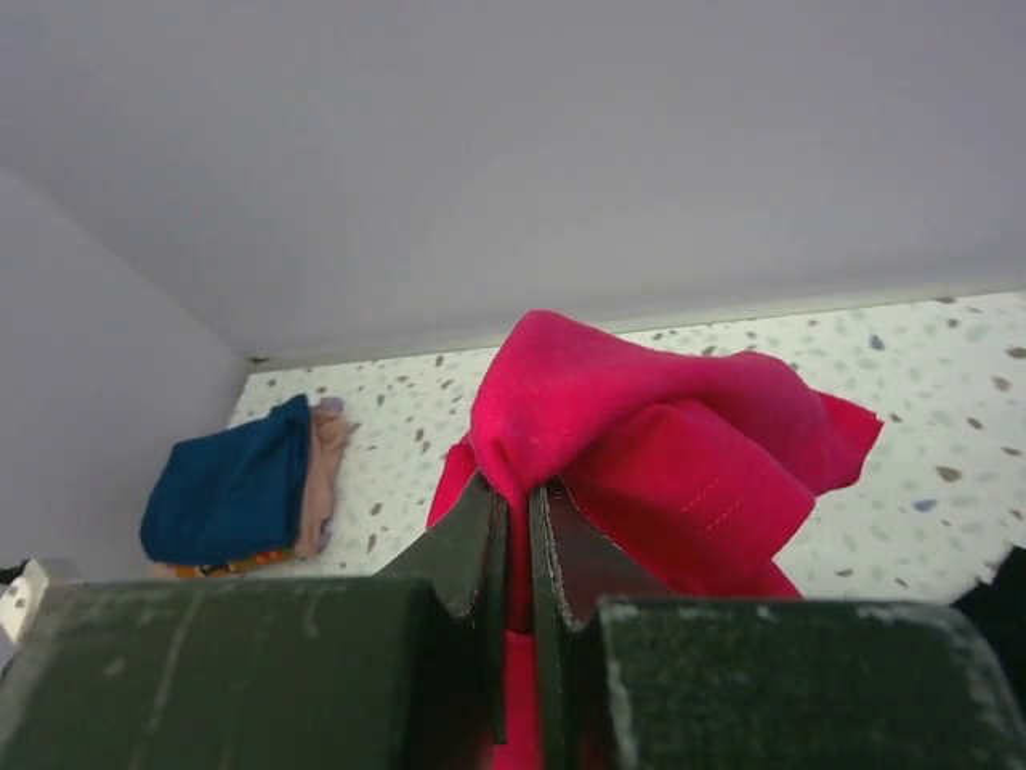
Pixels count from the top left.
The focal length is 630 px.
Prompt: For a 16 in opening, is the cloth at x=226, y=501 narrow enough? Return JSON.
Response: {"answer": true}

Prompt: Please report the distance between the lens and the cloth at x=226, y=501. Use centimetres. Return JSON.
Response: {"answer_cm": 79.9}

